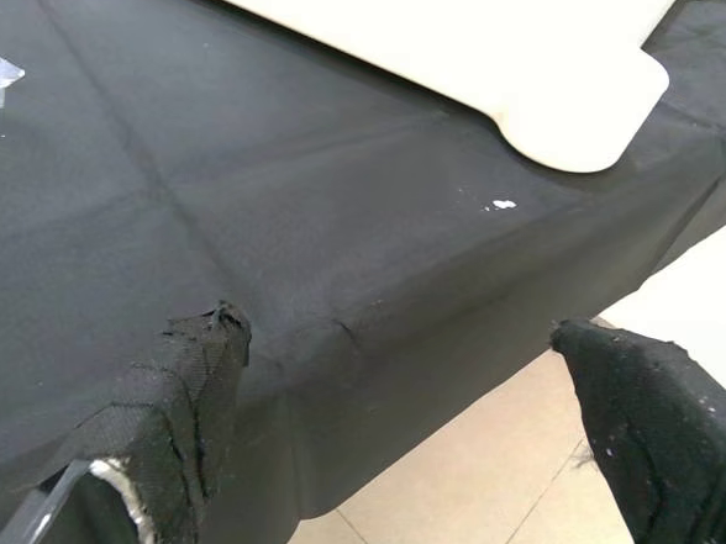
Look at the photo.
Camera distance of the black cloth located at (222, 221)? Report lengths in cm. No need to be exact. It's roughly 19 centimeters from the lens.
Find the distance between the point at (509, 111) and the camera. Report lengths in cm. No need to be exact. Close to 24 centimeters.
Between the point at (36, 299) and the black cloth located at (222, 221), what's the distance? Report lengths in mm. My estimate is 65 millimeters.
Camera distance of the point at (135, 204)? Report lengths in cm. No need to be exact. I'd estimate 19 centimeters.
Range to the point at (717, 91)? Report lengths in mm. Estimated at 298 millimeters.
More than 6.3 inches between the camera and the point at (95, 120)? Yep
